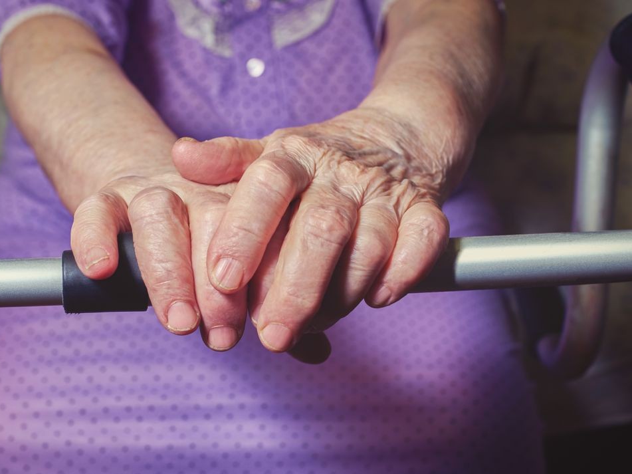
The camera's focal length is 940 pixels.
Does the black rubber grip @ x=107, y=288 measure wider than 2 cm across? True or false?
True
